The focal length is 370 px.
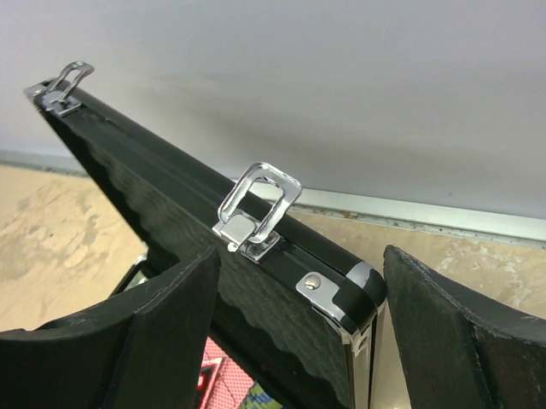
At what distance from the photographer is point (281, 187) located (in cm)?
14.0

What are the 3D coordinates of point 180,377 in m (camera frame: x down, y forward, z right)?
(0.048, 0.103, -0.025)

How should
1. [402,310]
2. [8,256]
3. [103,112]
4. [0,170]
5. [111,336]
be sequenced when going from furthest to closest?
[0,170]
[8,256]
[103,112]
[402,310]
[111,336]

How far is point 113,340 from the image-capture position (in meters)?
0.067

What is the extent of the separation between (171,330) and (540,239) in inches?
13.50

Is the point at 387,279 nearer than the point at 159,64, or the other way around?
the point at 387,279

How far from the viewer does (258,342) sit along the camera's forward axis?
332 mm

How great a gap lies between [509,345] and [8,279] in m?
0.678

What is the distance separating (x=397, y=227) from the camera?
36.7 centimetres

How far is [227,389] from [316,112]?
26.0 cm

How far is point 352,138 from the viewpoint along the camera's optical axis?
31.1 centimetres

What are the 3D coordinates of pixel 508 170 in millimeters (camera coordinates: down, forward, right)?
(-27, 278, 186)

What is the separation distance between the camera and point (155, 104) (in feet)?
1.220

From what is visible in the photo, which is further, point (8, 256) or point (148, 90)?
point (8, 256)

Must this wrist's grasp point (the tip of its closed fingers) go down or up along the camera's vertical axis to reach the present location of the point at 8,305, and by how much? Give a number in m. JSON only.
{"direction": "down", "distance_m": 0.116}

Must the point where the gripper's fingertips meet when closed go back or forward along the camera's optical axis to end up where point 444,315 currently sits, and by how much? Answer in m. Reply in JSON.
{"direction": "back", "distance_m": 0.063}

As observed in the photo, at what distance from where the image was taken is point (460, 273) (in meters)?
0.325

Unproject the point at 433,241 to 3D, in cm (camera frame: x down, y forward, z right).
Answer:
(3.6, 34.5, 15.5)

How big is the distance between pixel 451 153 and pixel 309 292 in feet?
0.703

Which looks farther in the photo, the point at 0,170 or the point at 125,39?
the point at 0,170

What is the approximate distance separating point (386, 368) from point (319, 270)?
9.27 inches

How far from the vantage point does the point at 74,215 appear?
57.4 centimetres

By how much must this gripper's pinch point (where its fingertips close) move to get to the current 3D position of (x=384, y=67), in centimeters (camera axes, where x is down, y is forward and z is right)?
(-11.4, 7.9, 6.0)

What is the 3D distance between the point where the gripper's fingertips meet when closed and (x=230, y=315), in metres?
0.224

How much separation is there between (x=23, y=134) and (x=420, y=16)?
0.640 metres

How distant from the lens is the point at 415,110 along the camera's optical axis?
9.94 inches

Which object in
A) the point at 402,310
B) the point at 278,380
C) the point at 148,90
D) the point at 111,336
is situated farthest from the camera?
the point at 148,90
